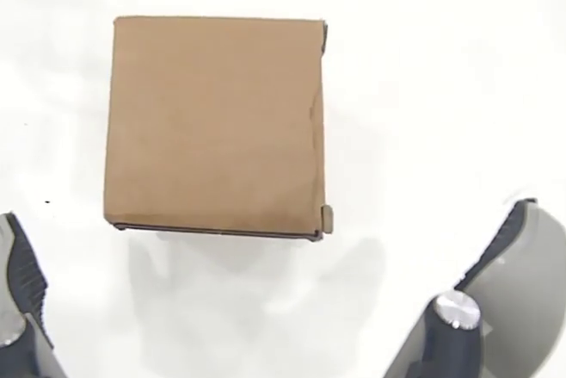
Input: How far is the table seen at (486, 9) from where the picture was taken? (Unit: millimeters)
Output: About 241mm.
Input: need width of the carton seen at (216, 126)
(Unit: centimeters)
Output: 8cm or so.
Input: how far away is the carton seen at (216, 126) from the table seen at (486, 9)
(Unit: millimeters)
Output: Somewhere around 201mm.
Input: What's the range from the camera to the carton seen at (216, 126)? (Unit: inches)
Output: Looks like 6in.
